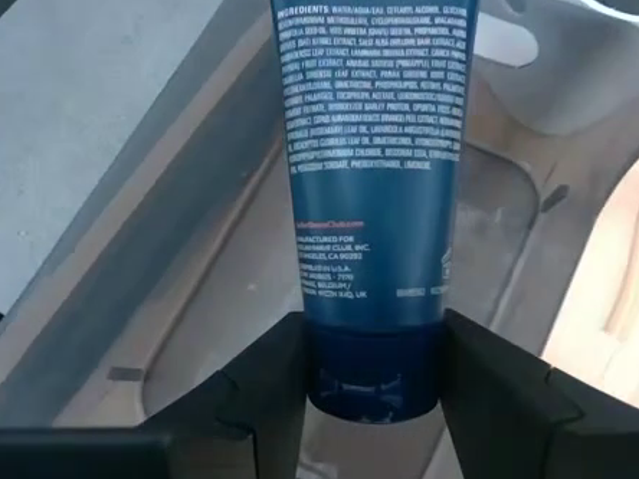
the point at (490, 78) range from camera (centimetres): 20.5
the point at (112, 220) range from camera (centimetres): 16.4
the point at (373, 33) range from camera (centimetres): 8.0
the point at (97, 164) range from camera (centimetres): 118.5
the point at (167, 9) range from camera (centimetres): 128.9
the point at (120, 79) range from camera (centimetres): 124.7
